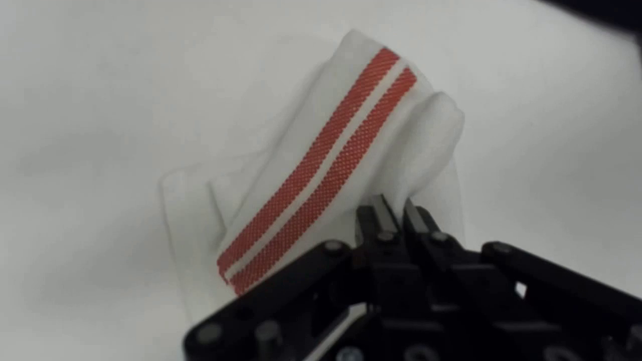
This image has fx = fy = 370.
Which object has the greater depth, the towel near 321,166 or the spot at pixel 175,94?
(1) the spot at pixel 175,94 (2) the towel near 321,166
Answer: (1)
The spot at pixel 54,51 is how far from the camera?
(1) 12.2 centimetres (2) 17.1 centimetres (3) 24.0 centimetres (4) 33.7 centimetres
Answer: (3)
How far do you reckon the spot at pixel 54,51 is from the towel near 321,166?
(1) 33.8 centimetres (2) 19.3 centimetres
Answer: (2)
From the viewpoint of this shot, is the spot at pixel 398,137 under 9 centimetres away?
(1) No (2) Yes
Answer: (1)
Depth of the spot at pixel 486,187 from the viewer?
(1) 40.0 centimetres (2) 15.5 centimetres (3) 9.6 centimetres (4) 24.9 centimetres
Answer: (4)
